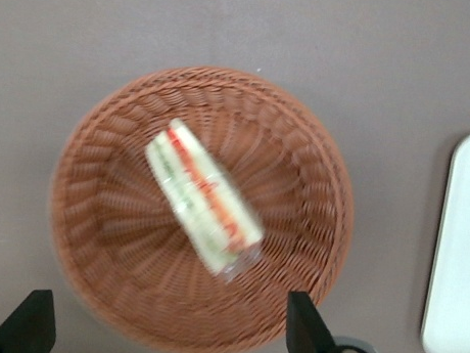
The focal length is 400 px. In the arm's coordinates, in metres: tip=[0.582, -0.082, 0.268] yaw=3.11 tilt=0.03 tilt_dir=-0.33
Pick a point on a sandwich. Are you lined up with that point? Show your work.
Sandwich: pixel (201, 199)
Going straight down, the gripper lands at: (194, 200)
Offset right in the picture ≈ 0.007 m
Offset up in the picture ≈ 0.002 m
Picture right, in the arm's axes = (cos(yaw), sin(yaw)) = (cos(3.11), sin(3.11)) = (-1.000, 0.032)
Picture up, in the arm's axes = (-sin(yaw), cos(yaw)) = (-0.032, -1.000)
Move = offset right × picture right + offset up × picture up = 0.007 × (-1.000, 0.032) + 0.002 × (-0.032, -1.000) = (-0.007, -0.002) m
Goal = tip + move = (0.582, -0.082) + (-0.007, -0.002) = (0.575, -0.084) m
Length of the move = √((-0.007)² + (-0.002)²) = 0.007 m
Lined up (within 0.02 m)? 0.007 < 0.02, so yes
